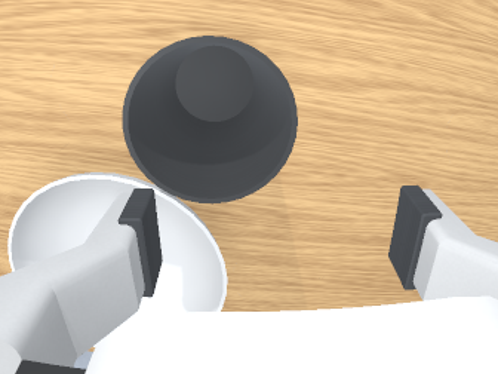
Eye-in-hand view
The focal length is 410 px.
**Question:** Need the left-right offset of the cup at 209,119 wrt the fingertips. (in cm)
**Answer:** 3.3 cm to the left.

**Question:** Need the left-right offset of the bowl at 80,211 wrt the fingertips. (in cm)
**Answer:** 14.2 cm to the left.

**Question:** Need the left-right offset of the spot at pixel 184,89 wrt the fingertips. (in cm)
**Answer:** 5.0 cm to the left.

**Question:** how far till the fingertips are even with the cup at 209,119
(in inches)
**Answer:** 7.4 in.

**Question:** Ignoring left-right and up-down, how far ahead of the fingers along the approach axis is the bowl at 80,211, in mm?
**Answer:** 183 mm.

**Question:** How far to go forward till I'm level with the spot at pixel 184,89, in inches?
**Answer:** 7.3 in.

